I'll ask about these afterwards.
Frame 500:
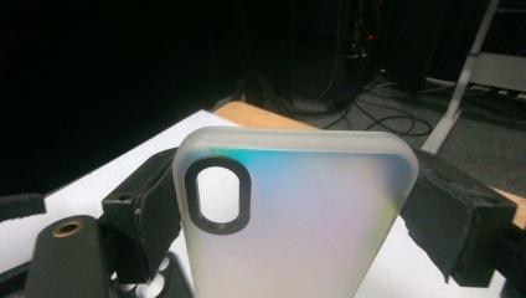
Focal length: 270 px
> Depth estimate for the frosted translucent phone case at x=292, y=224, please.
~77 mm
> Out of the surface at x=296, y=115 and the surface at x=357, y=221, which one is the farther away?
the surface at x=296, y=115
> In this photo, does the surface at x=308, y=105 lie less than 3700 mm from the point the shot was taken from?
yep
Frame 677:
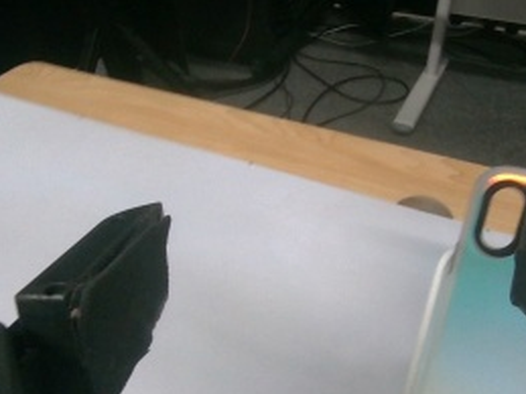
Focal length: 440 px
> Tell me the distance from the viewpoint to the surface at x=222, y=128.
~471 mm
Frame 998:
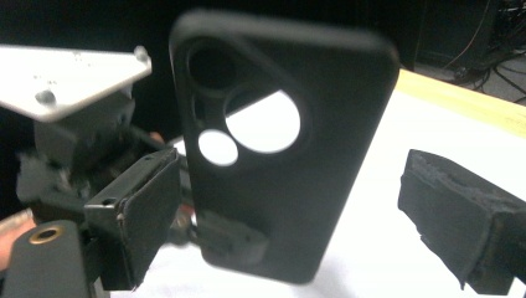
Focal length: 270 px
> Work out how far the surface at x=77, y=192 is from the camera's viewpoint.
~144 mm
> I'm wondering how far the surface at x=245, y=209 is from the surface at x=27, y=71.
~124 mm
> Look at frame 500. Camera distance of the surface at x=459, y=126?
~1519 mm
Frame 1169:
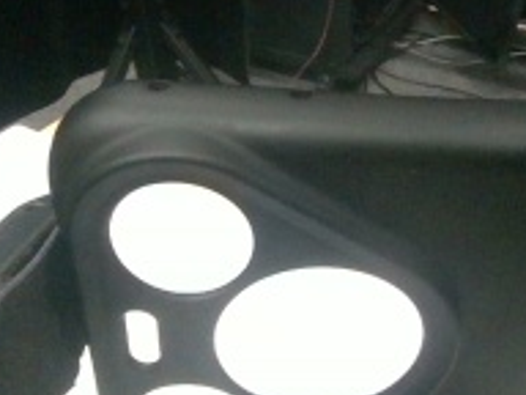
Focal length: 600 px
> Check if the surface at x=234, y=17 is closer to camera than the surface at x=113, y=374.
nope
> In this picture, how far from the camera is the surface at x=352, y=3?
~1529 mm
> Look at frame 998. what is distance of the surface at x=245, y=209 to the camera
~136 mm
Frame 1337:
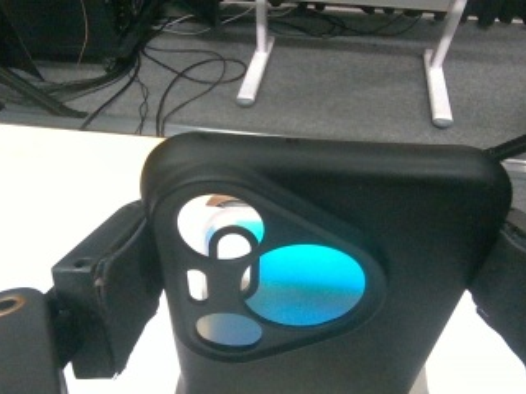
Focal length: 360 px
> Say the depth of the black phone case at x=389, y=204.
~73 mm
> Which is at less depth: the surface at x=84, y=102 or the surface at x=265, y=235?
the surface at x=265, y=235
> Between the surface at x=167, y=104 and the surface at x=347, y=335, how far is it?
~1471 mm
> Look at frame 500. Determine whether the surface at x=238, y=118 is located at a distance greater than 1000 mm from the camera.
nope
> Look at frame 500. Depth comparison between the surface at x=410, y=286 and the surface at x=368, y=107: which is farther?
the surface at x=368, y=107
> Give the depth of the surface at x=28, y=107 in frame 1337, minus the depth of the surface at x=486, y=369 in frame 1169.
1332 mm
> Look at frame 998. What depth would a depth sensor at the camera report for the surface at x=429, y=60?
~1416 mm
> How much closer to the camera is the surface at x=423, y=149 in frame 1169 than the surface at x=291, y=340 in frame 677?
198 mm
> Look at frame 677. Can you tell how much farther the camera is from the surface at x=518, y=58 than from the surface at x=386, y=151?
~1299 mm
